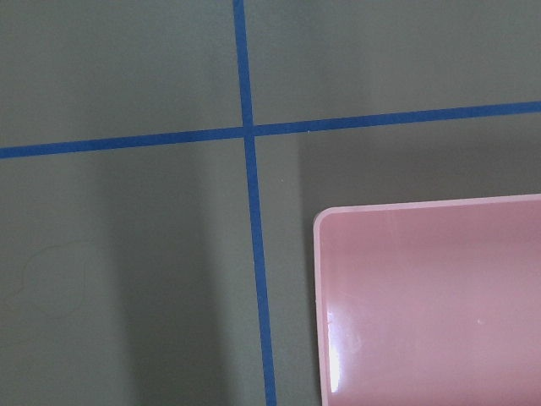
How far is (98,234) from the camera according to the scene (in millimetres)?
374

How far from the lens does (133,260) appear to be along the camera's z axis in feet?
1.229

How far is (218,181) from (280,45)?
5.49 inches

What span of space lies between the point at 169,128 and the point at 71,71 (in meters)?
0.106

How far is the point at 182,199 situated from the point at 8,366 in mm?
238

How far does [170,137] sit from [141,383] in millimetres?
240

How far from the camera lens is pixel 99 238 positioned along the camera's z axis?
37.4 centimetres

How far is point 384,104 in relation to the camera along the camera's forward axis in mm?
366

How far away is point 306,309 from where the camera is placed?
1.231 ft

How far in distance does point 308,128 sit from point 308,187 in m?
0.055

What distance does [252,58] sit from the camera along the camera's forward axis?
1.198ft

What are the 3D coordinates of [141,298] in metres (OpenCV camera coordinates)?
(-0.125, 0.093, 0.376)

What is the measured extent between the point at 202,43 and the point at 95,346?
0.307 m

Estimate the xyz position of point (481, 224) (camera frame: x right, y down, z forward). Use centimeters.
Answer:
(19.7, 2.1, 36.7)

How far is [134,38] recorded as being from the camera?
36.5cm

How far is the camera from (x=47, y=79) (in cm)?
36.7

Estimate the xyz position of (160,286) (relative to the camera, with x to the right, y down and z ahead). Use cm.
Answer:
(-10.7, 8.1, 37.5)

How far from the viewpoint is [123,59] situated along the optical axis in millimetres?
366
